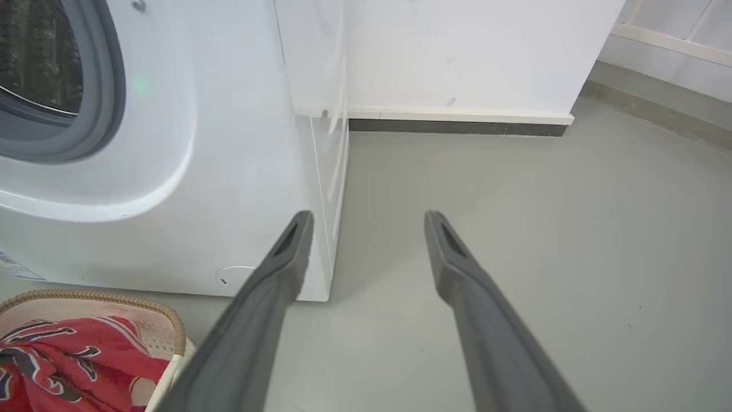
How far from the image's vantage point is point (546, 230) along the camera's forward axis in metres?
0.64

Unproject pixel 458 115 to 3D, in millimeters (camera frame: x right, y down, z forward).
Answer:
(285, -262, 857)

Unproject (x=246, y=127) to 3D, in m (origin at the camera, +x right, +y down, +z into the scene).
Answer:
(-0.101, -0.063, 0.240)

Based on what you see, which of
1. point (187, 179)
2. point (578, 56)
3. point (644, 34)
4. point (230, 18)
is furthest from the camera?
point (644, 34)

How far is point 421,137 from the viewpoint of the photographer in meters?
0.91

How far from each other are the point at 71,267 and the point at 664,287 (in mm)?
1082

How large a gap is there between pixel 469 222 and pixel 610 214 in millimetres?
350

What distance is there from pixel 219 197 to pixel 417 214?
46.4cm

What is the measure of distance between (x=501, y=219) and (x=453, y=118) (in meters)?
0.36

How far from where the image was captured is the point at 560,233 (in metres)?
0.63

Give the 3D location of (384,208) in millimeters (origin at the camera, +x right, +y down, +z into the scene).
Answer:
(48, 16, 691)

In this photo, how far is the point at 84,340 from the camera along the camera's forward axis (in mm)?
338

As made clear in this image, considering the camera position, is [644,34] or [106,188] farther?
[644,34]

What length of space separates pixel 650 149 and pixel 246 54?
3.884 feet

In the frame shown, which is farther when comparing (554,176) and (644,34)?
(644,34)

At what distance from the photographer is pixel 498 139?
2.926ft

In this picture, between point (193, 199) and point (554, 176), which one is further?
point (554, 176)

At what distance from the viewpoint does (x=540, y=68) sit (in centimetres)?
76.9

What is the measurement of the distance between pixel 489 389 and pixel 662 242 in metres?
0.84

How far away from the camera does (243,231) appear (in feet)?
1.14

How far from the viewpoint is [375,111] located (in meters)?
0.88

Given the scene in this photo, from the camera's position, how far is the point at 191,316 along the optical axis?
1.621 feet

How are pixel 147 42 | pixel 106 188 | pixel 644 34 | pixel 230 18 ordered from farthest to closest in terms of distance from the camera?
pixel 644 34
pixel 106 188
pixel 147 42
pixel 230 18
